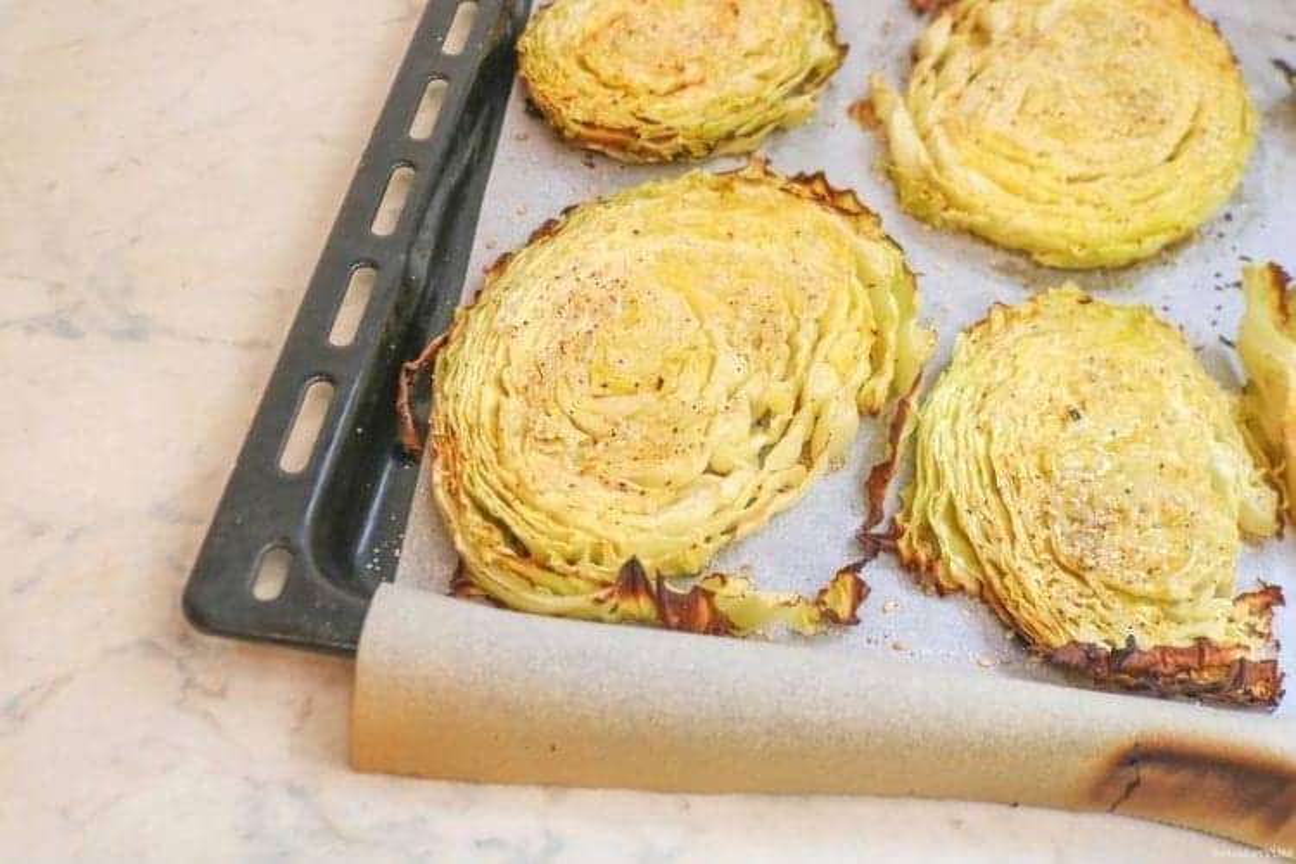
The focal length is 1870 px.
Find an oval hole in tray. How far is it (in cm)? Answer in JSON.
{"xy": [306, 425], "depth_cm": 52.9}
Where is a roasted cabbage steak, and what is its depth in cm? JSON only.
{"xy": [667, 396], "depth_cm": 54.6}
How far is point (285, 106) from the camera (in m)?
0.629
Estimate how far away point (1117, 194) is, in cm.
60.8
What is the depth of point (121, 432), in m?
0.538
